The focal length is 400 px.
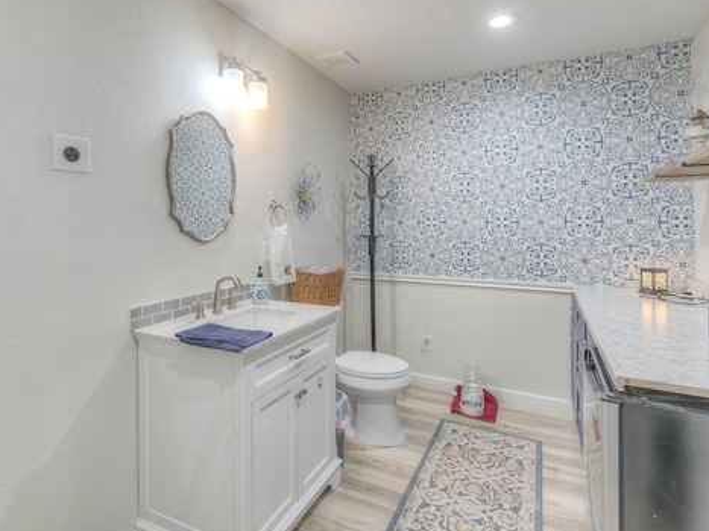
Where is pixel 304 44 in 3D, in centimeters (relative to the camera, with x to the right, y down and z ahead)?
(-31, -135, 240)

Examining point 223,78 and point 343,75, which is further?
point 343,75

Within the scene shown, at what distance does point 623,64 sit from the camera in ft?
8.45

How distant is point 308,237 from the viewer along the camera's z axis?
277 cm

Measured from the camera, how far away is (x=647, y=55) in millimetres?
2520

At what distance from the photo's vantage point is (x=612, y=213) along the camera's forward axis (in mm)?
2656

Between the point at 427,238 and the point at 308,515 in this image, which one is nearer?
the point at 308,515

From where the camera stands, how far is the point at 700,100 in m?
2.21

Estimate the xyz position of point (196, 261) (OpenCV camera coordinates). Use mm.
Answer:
(-742, -19, 1830)

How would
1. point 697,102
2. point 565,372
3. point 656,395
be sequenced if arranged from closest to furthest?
point 656,395 → point 697,102 → point 565,372

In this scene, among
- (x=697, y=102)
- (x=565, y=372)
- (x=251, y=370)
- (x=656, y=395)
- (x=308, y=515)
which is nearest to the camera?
(x=656, y=395)

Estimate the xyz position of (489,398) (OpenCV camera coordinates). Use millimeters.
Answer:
(949, 940, 2901)

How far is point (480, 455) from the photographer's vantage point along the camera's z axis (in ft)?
7.55

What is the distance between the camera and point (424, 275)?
3.17 metres

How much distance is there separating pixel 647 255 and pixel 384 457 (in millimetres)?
2039

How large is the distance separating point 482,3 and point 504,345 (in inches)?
84.8

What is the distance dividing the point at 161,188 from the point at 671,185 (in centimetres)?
288

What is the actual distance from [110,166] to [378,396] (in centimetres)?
181

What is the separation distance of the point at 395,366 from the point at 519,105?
198 centimetres

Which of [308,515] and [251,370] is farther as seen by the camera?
[308,515]

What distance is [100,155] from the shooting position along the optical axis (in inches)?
55.6

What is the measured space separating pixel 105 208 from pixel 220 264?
633 mm

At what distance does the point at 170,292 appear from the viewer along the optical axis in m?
1.70
